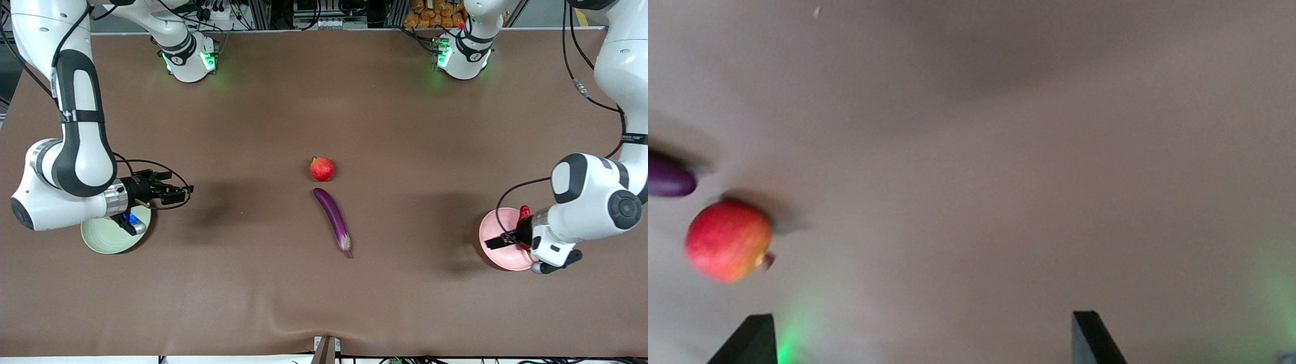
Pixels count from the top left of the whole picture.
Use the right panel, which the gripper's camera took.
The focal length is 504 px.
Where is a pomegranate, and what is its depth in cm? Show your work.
Location: (728, 238)
Edge pixels: (699, 270), (759, 210)
Size in the image = √((759 − 699)² + (270 − 210)²) = 85 px
Actual size ≈ 8.0 cm
Distance = focal length × actual size / size in the image = 504 × 8.0 / 85 = 47.4 cm
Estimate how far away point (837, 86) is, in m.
0.362
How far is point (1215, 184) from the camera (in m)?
0.361
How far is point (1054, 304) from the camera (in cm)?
55.2
